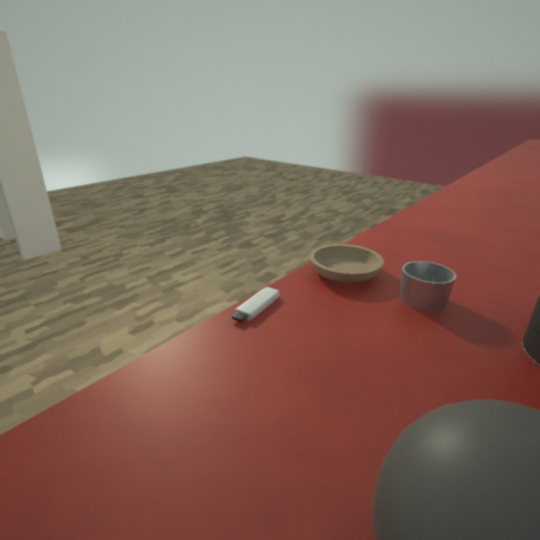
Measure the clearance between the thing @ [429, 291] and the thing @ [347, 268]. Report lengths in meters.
0.020
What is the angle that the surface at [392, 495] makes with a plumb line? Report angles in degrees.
25
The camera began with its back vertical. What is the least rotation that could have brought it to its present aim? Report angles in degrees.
26
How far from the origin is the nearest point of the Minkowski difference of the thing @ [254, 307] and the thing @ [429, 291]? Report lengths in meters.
0.087
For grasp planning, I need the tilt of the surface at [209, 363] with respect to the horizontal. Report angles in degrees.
0
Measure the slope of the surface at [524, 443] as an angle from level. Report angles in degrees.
9
